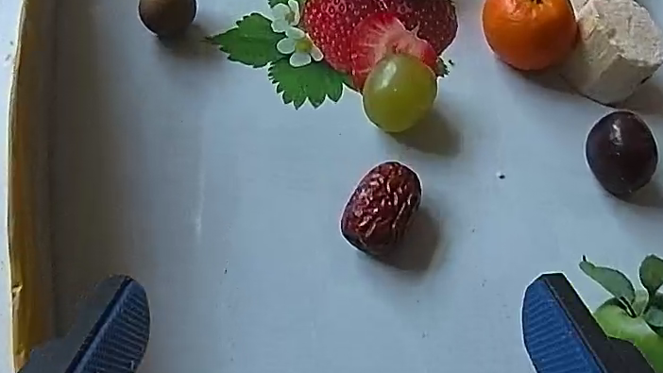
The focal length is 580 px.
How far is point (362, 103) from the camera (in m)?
0.204
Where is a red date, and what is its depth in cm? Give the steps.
Location: (382, 208)
Opposite edges: (359, 249), (404, 165)
Span in the image = √((404 - 359)² + (249 - 165)²) = 95 px
Physical span ≈ 2.9 cm
Depth = focal length × physical span / span in the image = 580 × 2.9 / 95 = 17.7 cm
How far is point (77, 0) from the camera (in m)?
0.213
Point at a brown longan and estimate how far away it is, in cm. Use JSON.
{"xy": [167, 7], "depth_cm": 19.7}
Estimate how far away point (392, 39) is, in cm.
21.8
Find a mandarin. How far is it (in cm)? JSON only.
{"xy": [531, 23], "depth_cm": 19.7}
